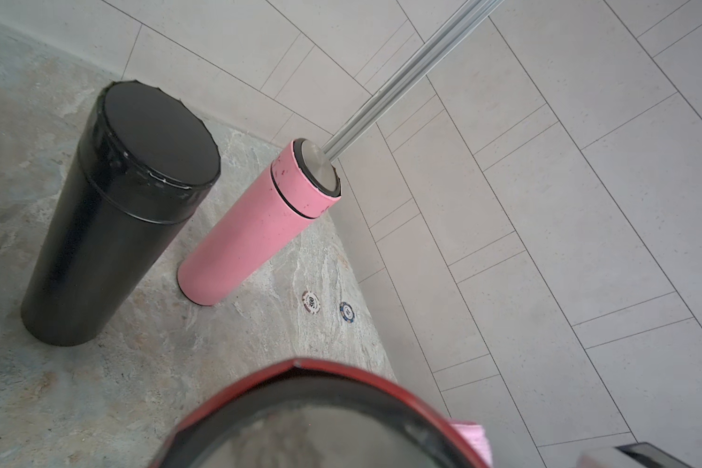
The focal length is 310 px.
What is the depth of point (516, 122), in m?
0.558
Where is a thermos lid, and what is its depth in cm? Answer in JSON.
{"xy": [151, 161], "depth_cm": 14.6}
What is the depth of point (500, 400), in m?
0.577
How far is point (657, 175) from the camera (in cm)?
45.2
